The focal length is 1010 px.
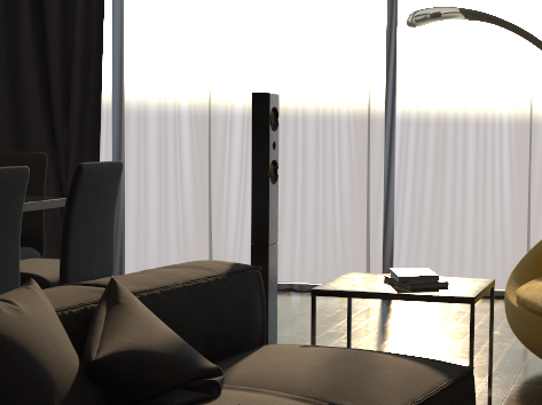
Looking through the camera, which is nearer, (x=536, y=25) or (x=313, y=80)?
(x=536, y=25)

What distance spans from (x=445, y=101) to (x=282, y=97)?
1112mm

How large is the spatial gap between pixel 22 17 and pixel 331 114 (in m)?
2.12

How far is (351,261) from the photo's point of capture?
6.95m

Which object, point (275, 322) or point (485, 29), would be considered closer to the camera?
point (275, 322)

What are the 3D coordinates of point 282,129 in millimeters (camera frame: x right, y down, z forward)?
(82, -494, 7009)

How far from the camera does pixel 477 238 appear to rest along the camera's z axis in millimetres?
6724

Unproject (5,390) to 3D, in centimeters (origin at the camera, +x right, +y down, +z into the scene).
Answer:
(-55, 40, 231)

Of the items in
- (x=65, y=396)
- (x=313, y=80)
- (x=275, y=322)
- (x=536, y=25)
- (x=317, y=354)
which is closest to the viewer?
(x=65, y=396)

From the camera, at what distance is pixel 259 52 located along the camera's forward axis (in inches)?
278

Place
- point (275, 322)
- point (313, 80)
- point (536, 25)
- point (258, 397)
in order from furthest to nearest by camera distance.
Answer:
point (313, 80), point (536, 25), point (275, 322), point (258, 397)

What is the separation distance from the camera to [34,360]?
240 centimetres

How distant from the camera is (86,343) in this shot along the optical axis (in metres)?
2.66

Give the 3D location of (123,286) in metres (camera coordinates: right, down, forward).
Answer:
(-0.40, 0.23, 2.95)

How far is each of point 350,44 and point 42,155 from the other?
217cm

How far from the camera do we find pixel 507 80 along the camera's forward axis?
659 cm

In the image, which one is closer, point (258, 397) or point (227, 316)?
point (258, 397)

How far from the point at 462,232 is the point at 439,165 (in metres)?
0.48

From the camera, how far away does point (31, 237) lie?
571cm

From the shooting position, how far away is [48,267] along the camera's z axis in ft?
15.8

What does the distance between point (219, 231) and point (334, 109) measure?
45.8 inches

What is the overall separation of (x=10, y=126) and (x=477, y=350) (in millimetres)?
3796

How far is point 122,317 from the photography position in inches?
109
